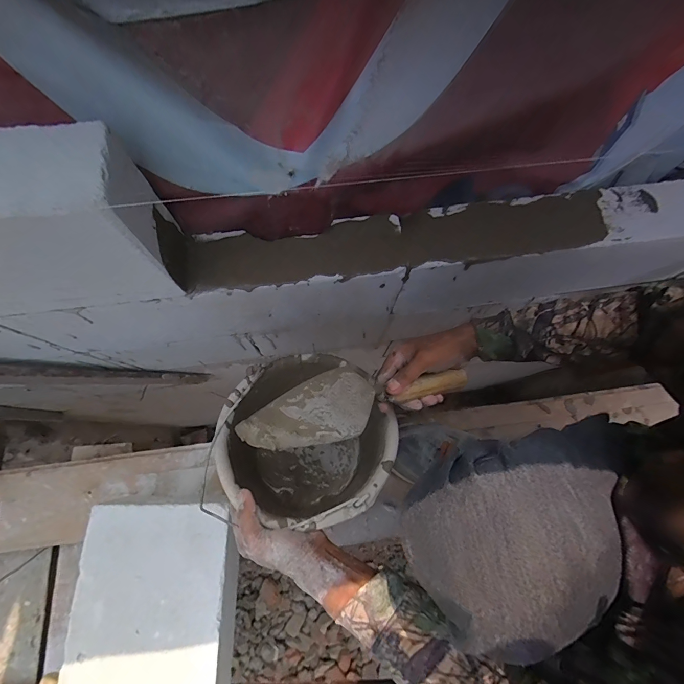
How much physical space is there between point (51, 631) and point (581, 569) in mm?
803

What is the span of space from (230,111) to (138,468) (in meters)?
0.573

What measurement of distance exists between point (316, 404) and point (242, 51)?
420mm

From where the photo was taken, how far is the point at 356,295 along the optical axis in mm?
594

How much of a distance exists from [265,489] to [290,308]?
297mm

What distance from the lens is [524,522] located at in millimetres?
212

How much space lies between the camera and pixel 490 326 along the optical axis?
0.433m

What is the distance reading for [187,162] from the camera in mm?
431

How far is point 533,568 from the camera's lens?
0.201 meters

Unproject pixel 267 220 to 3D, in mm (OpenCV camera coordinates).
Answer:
(-108, -176, 514)

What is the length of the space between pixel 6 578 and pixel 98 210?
715mm

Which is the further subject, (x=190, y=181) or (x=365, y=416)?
(x=190, y=181)

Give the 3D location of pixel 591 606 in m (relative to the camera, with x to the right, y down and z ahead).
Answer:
(0.141, 0.150, 0.201)

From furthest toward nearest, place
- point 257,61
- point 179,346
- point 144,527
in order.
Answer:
1. point 179,346
2. point 144,527
3. point 257,61

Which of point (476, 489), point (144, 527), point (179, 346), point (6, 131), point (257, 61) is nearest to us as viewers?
point (476, 489)

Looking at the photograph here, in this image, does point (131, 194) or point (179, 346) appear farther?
point (179, 346)

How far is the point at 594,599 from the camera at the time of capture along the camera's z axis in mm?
203

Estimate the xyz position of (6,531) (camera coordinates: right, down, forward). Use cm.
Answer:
(-54.9, 31.0, 58.3)

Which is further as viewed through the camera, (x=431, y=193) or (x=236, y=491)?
(x=431, y=193)

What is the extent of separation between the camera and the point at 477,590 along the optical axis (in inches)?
8.19

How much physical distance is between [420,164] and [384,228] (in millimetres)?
103

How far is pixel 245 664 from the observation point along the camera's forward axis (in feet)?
7.041

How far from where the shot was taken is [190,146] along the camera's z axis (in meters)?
0.423
